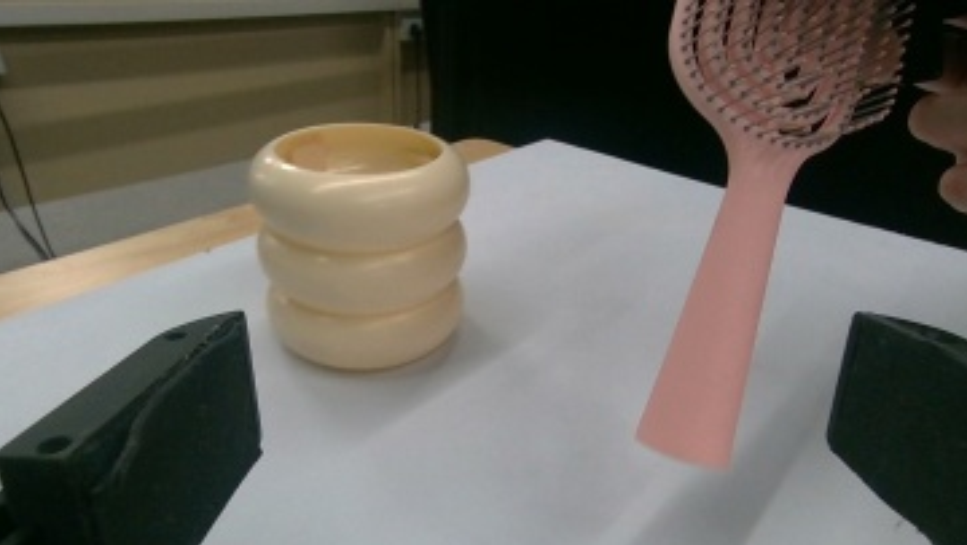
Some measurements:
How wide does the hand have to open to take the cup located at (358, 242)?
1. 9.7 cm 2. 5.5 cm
1

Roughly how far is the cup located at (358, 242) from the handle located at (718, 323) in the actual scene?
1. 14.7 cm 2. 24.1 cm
1

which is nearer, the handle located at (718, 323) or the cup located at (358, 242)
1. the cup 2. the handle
2

